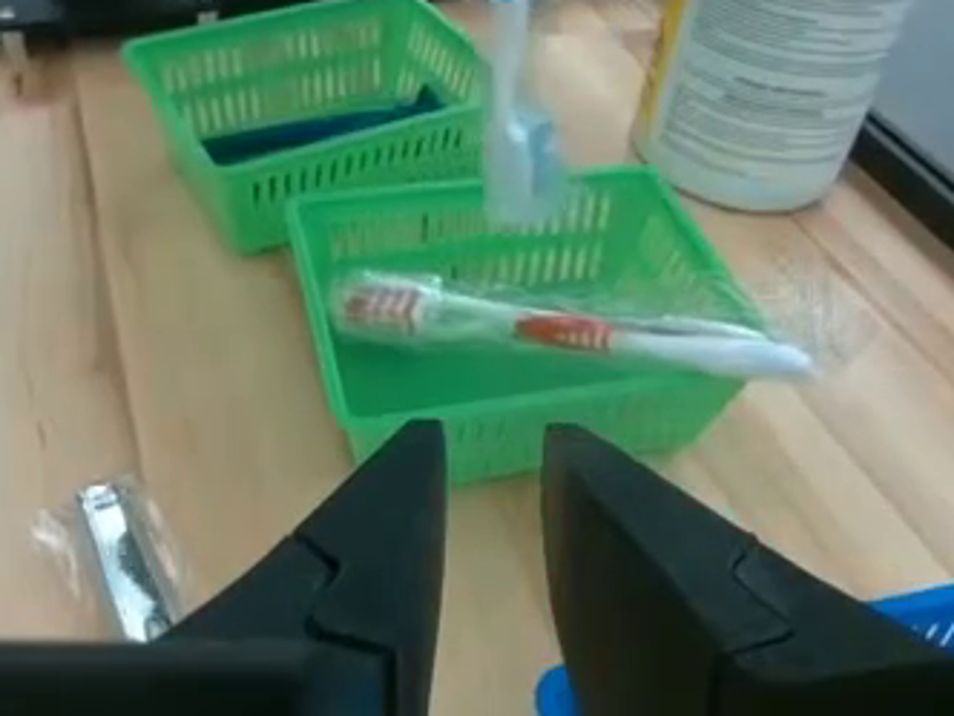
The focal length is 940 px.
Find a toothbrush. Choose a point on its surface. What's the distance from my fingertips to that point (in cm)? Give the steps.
Where the fingertips would meet: pixel (511, 454), depth ≈ 10.9 cm
Toothbrush: pixel (386, 306), depth ≈ 33.3 cm
Ahead = object depth - fingertip depth = 33.3 - 10.9 = 22.4 cm
Right of the fingertips ≈ -2.3 cm
Down from the fingertips ≈ -1.5 cm
Distance = √(ahead² + right² + down²) = √(22.4² + (-2.3)² + (-1.5)²) = 22.6 cm
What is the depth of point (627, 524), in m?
0.08
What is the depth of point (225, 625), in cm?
6.1
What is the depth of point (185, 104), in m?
0.45
